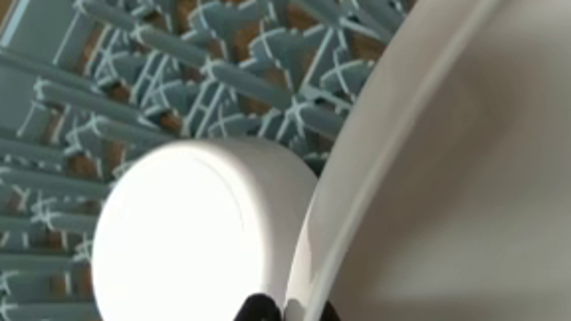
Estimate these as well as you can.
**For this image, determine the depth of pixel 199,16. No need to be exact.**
39 centimeters.

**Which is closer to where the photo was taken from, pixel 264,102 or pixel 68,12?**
Pixel 264,102.

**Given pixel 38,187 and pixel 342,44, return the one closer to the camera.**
Pixel 342,44.

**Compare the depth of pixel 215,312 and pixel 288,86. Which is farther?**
Pixel 288,86.

